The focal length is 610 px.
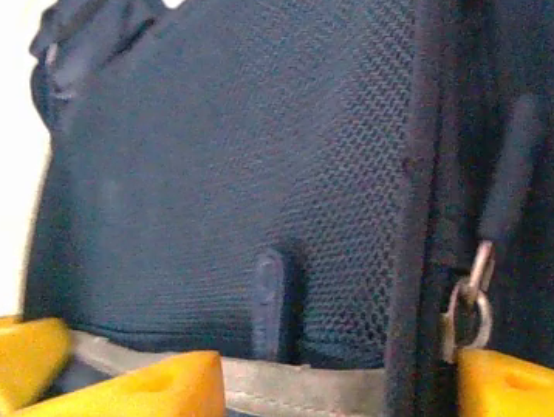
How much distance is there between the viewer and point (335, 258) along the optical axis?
12.4 centimetres

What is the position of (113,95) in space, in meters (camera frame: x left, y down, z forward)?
(0.067, -0.047, 0.256)

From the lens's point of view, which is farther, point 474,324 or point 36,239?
point 36,239

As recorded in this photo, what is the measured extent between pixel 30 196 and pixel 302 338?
446 millimetres

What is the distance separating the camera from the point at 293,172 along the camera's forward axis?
0.141m

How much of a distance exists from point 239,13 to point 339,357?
0.323 ft

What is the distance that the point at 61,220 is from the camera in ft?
0.961

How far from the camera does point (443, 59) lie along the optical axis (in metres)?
0.103

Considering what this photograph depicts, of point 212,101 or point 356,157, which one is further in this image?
point 212,101

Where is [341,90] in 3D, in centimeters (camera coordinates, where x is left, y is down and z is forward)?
(-1.4, -2.5, 12.6)

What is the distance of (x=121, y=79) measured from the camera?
25.0 cm

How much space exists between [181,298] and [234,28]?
0.269 ft

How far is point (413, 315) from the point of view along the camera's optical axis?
0.092 m

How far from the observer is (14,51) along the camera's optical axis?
55.8 centimetres

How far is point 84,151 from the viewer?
28.3cm

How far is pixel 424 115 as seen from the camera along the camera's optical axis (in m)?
0.101

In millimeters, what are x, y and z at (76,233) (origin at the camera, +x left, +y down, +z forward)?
(87, 10, 278)

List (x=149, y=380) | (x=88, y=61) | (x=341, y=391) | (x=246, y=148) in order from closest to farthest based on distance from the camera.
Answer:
(x=149, y=380) → (x=341, y=391) → (x=246, y=148) → (x=88, y=61)

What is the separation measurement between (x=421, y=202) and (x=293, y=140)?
2.03 inches

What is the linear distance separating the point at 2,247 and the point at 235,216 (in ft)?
1.496

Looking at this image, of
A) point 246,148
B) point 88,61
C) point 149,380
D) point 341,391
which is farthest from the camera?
point 88,61

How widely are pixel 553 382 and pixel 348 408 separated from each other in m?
0.043
